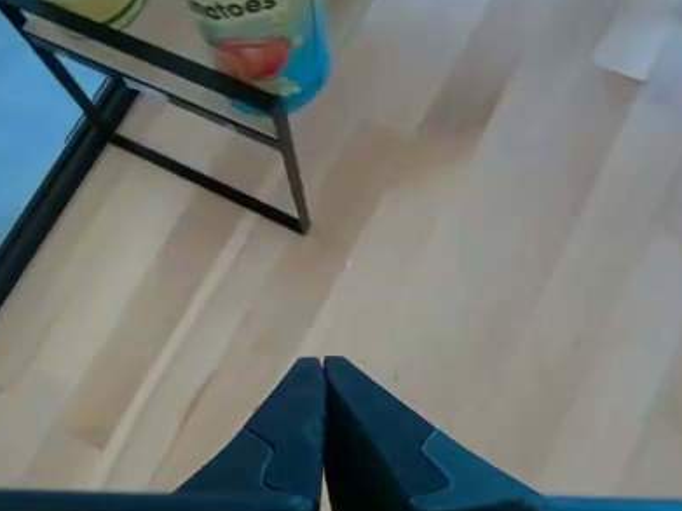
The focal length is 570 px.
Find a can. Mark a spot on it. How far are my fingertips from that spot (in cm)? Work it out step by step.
Where the fingertips would meet: at (316, 383), depth ≈ 11.0 cm
Can: at (257, 2), depth ≈ 24.2 cm
Ahead = object depth - fingertip depth = 24.2 - 11.0 = 13.2 cm
Right of the fingertips ≈ -1.3 cm
Down from the fingertips ≈ -14.0 cm
Straight-line distance = sqrt(ahead^2 + right^2 + down^2) = sqrt(13.2^2 + (-1.3)^2 + (-14.0)^2) = 19.3 cm
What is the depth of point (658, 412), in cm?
38.3
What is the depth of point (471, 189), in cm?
44.6
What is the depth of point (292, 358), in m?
0.433
